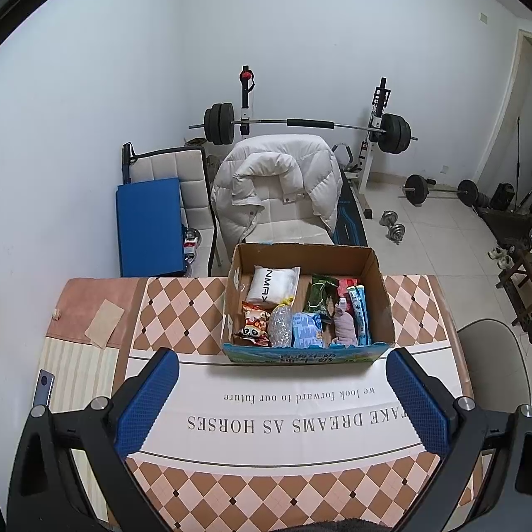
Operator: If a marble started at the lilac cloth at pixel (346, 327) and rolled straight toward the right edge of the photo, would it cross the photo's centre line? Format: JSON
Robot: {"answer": "no"}
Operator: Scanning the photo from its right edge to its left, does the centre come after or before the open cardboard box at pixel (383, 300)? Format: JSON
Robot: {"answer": "after"}
